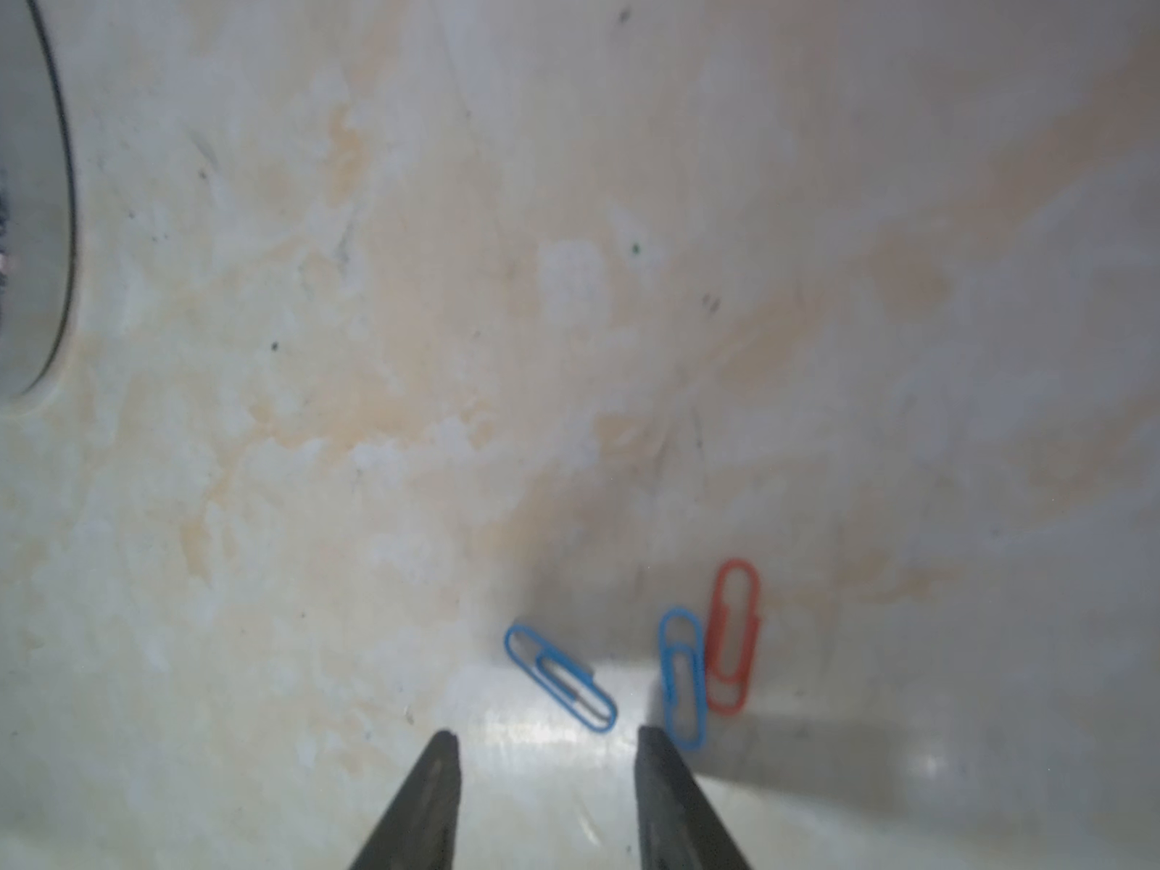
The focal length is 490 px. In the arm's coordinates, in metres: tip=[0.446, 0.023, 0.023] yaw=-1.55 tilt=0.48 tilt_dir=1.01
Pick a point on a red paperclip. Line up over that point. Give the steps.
Red paperclip: at (731, 566)
Spot straight below the gripper: (569, 716)
Offset right in the picture ≈ 0.029 m
Offset up in the picture ≈ 0.035 m
Picture right, in the arm's axes = (cos(yaw), sin(yaw)) = (cos(-1.55), sin(-1.55)) = (0.021, -1.000)
Picture up, in the arm's axes = (-sin(yaw), cos(yaw)) = (1.000, 0.021)
Move = offset right × picture right + offset up × picture up = 0.029 × (0.021, -1.000) + 0.035 × (1.000, 0.021) = (0.036, -0.028) m
Goal = tip + move = (0.446, 0.023) + (0.036, -0.028) = (0.482, -0.005) m
Distance to move = √(0.036² + (-0.028)²) = 0.046 m
Lined up already (within 0.02 m)? 0.046 ≥ 0.02, so no
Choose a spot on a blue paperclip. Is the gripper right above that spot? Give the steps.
Blue paperclip: at (678, 647)
Spot straight below the gripper: (569, 716)
Offset right in the picture ≈ 0.021 m
Offset up in the picture ≈ 0.021 m
Picture right, in the arm's axes = (cos(yaw), sin(yaw)) = (cos(-1.55), sin(-1.55)) = (0.021, -1.000)
Picture up, in the arm's axes = (-sin(yaw), cos(yaw)) = (1.000, 0.021)
Move = offset right × picture right + offset up × picture up = 0.021 × (0.021, -1.000) + 0.021 × (1.000, 0.021) = (0.021, -0.021) m
Goal = tip + move = (0.446, 0.023) + (0.021, -0.021) = (0.467, 0.002) m
Distance to move = √(0.021² + (-0.021)²) = 0.030 m
Lined up (within 0.02 m)? 0.030 ≥ 0.02, so no
